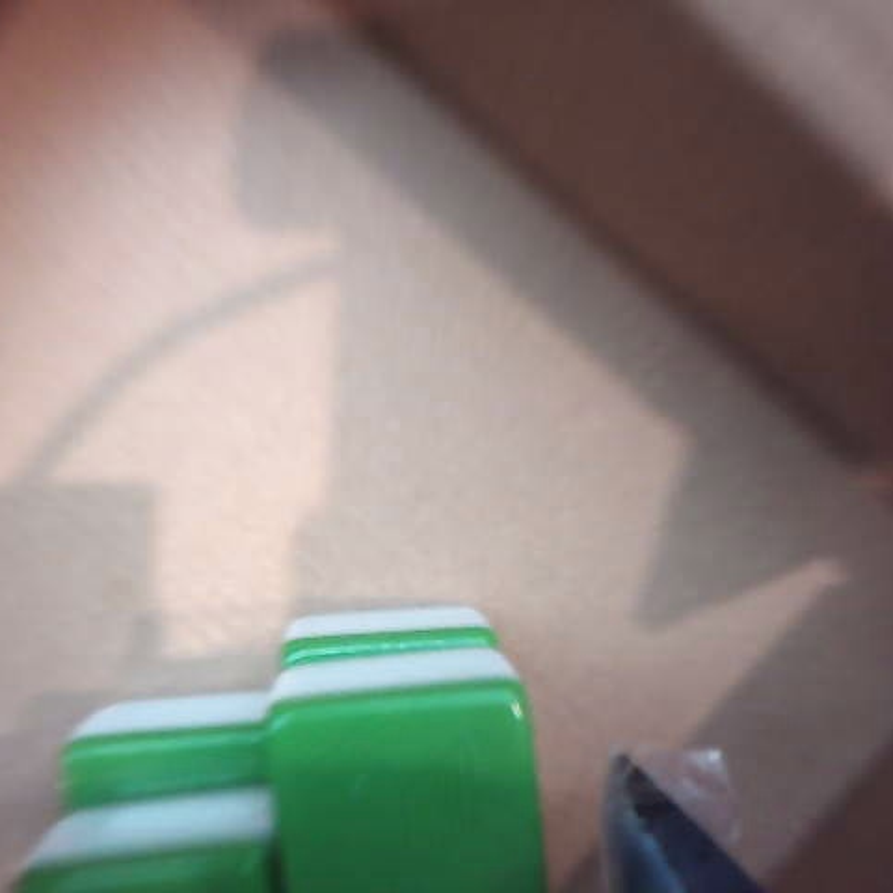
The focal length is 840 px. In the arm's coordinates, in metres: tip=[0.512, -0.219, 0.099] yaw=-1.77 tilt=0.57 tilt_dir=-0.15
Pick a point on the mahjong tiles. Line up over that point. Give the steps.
Mahjong tiles: pixel (361, 763)
Spot straight below the gripper: (275, 783)
Offset right in the image ≈ 0.010 m
Offset up in the image ≈ 0.002 m
Image right, in the arm's axes = (cos(yaw), sin(yaw)) = (cos(-1.77), sin(-1.77)) = (-0.198, -0.980)
Image up, in the arm's axes = (-sin(yaw), cos(yaw)) = (0.980, -0.198)
Move = offset right · image right + offset up · image up = 0.010 · (-0.198, -0.980) + 0.002 · (0.980, -0.198) = (0.000, -0.010) m
New position = tip + move = (0.512, -0.219) + (0.000, -0.010) = (0.512, -0.229) m
Distance to move = √(0.000² + (-0.010)²) = 0.010 m
Lined up before moving (within 0.02 m)? 0.010 < 0.02, so yes
